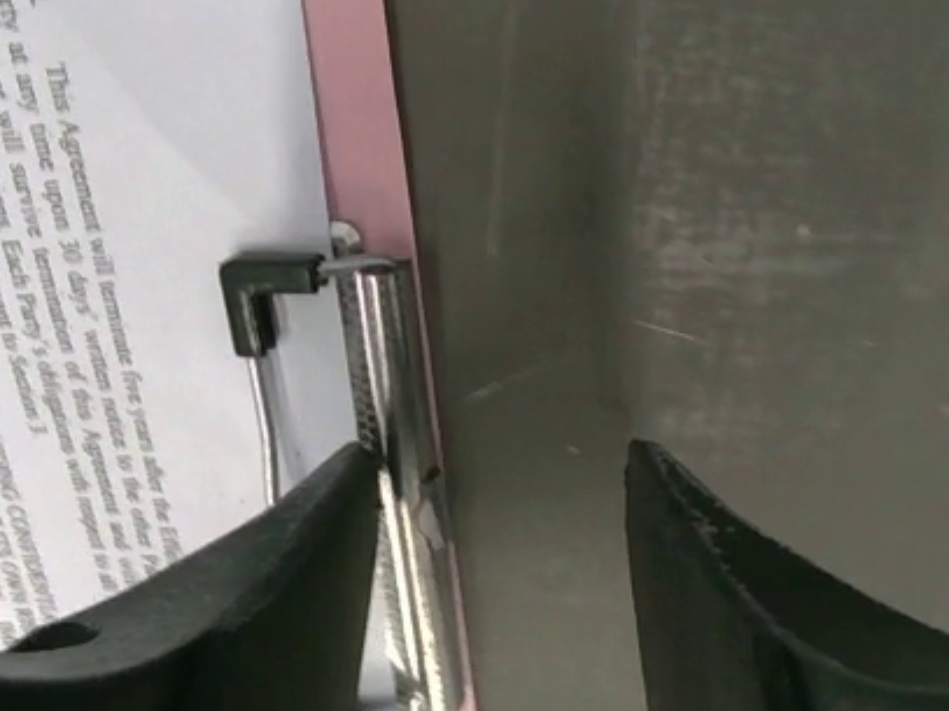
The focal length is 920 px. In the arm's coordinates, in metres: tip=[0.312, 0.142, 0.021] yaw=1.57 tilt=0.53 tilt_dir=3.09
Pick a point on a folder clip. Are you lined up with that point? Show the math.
Folder clip: pixel (390, 474)
Going straight down, the gripper lands at: (501, 443)
Error right in the picture: about -0.018 m
Error up in the picture: about -0.003 m
Picture right, in the arm's axes = (cos(yaw), sin(yaw)) = (cos(1.57), sin(1.57)) = (0.001, 1.000)
Picture up, in the arm's axes = (-sin(yaw), cos(yaw)) = (-1.000, 0.001)
Move = error right * picture right + error up * picture up = -0.018 * (0.001, 1.000) + (-0.003) * (-1.000, 0.001) = (0.003, -0.018) m
New position = tip + move = (0.312, 0.142) + (0.003, -0.018) = (0.315, 0.124) m
Length of the move = sqrt(0.003^2 + (-0.018)^2) = 0.018 m
Lined up (within 0.02 m)? 0.018 < 0.02, so yes
